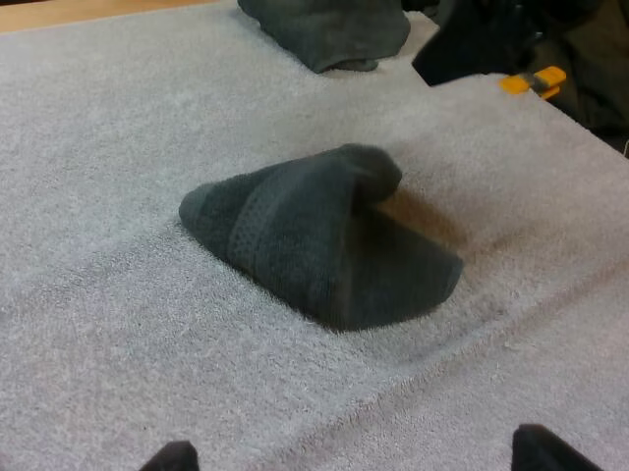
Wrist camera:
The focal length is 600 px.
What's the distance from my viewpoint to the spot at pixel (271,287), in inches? around 15.7 in
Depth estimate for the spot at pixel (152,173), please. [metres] around 0.443 m
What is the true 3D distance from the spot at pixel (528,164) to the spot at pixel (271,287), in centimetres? around 28.5 cm
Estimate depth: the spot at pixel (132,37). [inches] around 21.3 in
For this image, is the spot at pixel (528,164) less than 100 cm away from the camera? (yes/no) yes
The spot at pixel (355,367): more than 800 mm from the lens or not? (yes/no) no
